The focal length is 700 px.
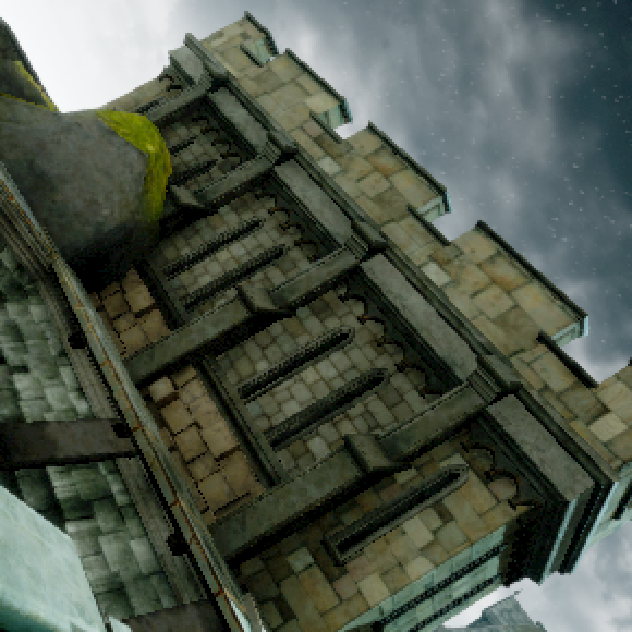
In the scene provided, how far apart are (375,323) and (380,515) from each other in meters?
3.37

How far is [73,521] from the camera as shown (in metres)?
7.96

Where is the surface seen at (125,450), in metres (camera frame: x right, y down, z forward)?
(-2.57, 1.81, 9.09)

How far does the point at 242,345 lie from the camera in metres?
12.1

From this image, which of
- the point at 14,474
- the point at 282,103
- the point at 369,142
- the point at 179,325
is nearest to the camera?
the point at 14,474

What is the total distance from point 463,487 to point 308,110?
894 centimetres

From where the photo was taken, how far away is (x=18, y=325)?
1023cm

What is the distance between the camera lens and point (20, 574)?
338cm

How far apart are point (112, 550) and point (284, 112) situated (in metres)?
10.5

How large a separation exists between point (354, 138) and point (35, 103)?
242 inches

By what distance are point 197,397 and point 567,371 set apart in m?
5.76

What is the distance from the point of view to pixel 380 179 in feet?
44.9

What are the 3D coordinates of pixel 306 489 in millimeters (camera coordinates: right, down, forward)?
(-155, 2484, 9775)

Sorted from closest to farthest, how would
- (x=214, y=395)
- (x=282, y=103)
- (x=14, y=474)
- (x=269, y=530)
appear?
(x=14, y=474) < (x=269, y=530) < (x=214, y=395) < (x=282, y=103)

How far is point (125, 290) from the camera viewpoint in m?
13.1

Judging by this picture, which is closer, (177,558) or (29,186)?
(177,558)

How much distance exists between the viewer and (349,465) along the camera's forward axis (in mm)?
9901

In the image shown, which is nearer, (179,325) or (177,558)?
(177,558)

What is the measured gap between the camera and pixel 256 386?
461 inches

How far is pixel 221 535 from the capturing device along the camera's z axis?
9.55 m

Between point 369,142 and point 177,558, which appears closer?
point 177,558

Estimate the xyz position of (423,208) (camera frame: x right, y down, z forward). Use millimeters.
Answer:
(1941, -1936, 13173)

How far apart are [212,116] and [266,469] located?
8874 millimetres
